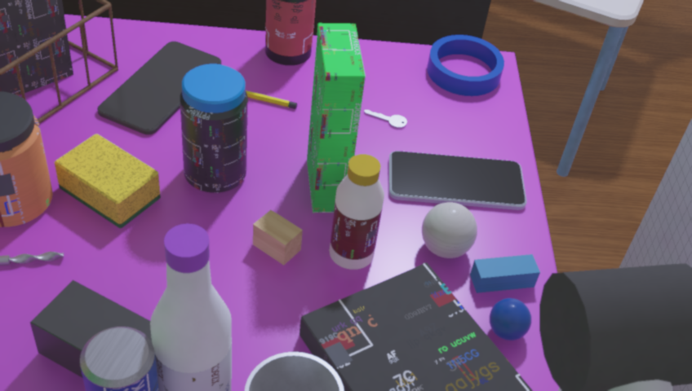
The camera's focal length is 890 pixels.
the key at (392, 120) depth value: 1059 mm
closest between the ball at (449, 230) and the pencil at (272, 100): The ball
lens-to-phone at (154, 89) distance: 1052 mm
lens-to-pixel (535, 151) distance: 2200 mm
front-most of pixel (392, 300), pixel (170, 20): Pixel (392, 300)
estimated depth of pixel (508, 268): 887 mm
